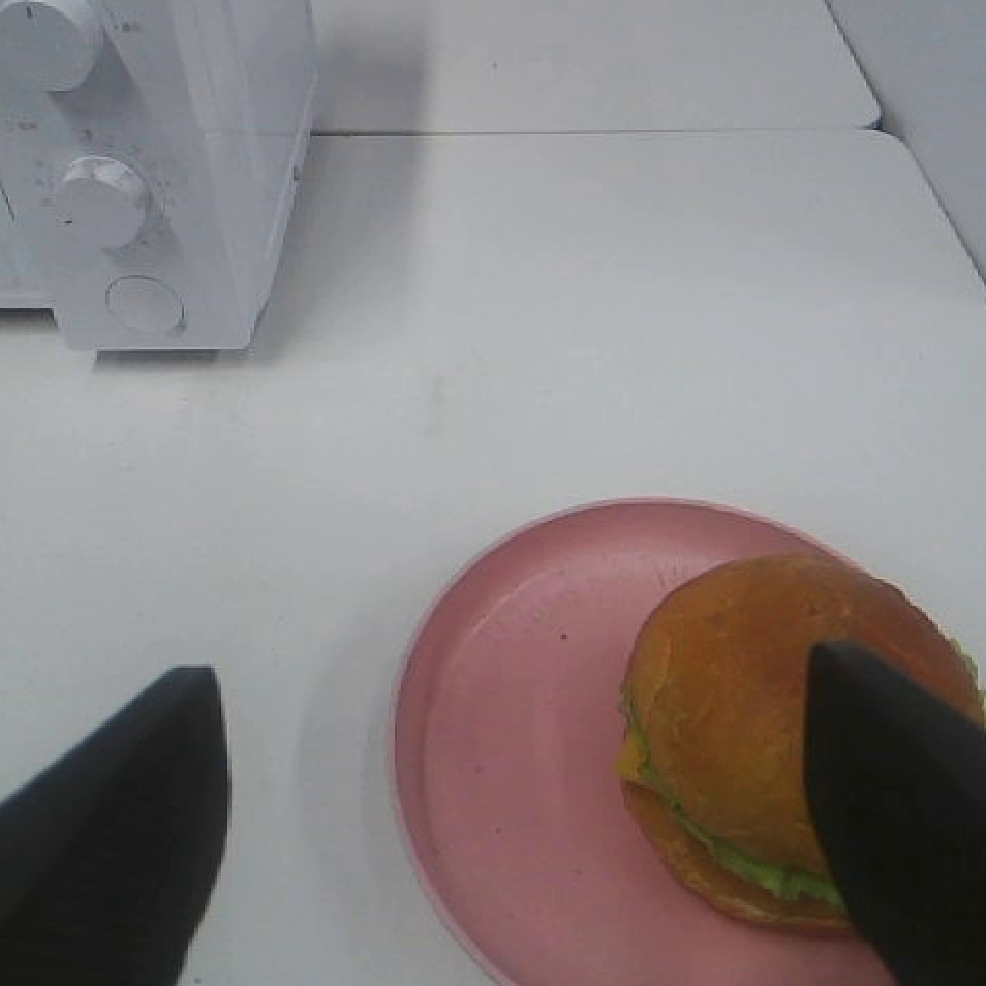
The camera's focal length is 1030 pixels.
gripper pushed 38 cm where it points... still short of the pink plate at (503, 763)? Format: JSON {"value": false}
